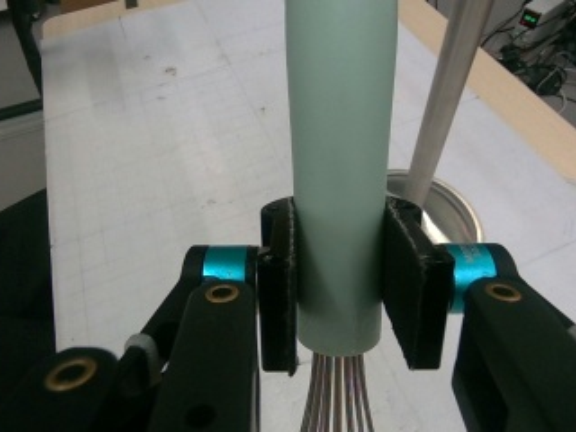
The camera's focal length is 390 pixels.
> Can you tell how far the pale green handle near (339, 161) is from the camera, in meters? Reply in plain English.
Along the camera's viewing axis, the pale green handle near (339, 161) is 0.073 m out.
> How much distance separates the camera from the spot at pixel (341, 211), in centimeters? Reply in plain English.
The spot at pixel (341, 211) has a depth from the camera of 7.7 cm.
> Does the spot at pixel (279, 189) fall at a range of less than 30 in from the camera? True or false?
True.
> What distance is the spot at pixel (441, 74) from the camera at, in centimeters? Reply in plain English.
The estimated depth of the spot at pixel (441, 74) from the camera is 22.8 cm.
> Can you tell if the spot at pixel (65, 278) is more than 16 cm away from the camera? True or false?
True.
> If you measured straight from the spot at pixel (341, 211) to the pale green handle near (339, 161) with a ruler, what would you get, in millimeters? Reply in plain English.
In the real scene, the spot at pixel (341, 211) and the pale green handle near (339, 161) are separated by 10 mm, point to point.
